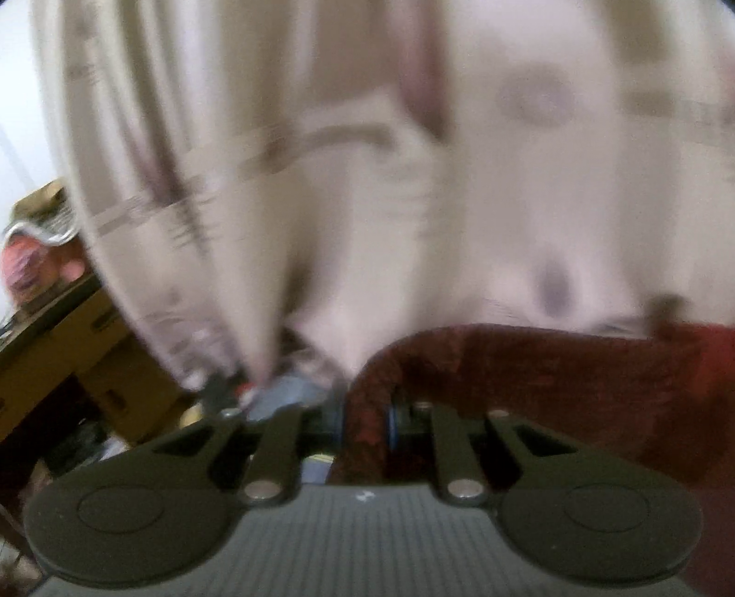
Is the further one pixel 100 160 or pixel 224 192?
pixel 100 160

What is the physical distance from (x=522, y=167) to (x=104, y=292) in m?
0.917

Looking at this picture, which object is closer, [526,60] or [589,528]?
[589,528]

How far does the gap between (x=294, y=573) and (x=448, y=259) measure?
38.2 cm

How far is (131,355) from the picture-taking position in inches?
30.39

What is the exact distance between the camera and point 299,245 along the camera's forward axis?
51.4 centimetres

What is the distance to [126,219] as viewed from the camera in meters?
0.674

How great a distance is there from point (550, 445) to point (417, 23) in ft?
0.926

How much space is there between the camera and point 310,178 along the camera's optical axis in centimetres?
46.9

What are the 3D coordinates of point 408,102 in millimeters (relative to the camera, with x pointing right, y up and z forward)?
(31, 149, 230)

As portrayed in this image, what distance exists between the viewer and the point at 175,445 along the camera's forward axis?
7.1 cm

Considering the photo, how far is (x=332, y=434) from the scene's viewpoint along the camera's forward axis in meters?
0.091

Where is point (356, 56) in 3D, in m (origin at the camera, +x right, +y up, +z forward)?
(-0.013, 0.293, 0.339)

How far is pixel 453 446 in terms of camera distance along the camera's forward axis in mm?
74

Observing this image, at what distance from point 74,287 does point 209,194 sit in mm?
606

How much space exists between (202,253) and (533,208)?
0.529 metres

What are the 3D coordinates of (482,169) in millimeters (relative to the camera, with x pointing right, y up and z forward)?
(131, 147, 356)

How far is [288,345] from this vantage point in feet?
1.735

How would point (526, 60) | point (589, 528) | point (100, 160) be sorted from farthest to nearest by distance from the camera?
point (100, 160), point (526, 60), point (589, 528)

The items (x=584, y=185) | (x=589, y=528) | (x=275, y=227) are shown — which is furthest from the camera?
(x=275, y=227)

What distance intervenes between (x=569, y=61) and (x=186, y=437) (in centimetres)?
42.1

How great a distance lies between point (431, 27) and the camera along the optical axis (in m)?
0.210

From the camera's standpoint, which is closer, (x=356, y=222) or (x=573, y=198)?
(x=573, y=198)
